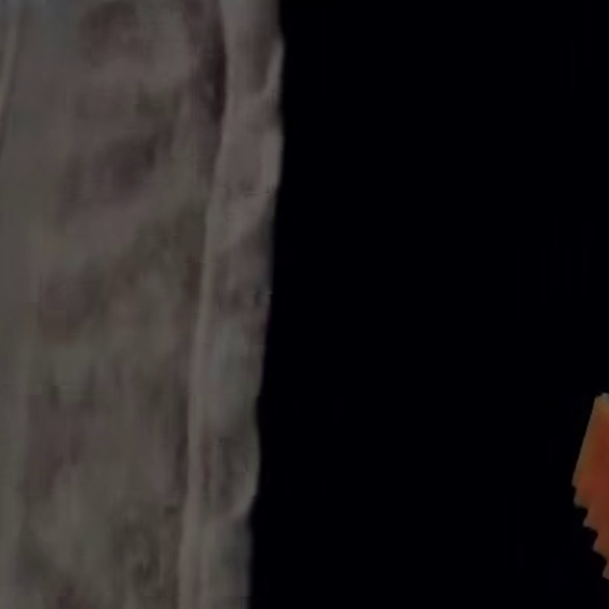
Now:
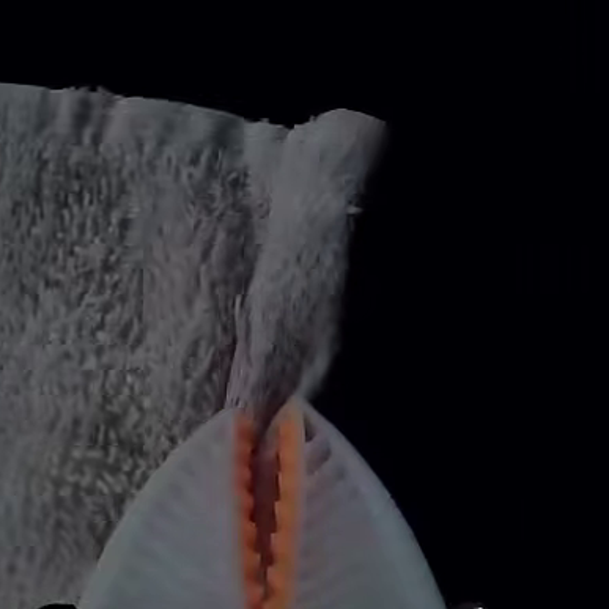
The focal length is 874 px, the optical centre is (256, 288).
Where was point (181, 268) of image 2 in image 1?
[172, 44]
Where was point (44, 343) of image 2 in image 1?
[108, 92]
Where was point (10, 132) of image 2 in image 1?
[78, 6]
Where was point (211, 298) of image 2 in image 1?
[188, 54]
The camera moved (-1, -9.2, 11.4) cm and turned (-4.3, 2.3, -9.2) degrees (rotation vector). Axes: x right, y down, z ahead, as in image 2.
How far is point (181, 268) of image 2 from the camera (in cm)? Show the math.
Same point in image 1: (172, 44)
Lens distortion: too large to triangulate
Depth by eye ≈ 12.7 cm
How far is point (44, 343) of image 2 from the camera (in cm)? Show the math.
Same point in image 1: (108, 92)
Lens distortion: too large to triangulate
Depth by eye ≈ 12.7 cm
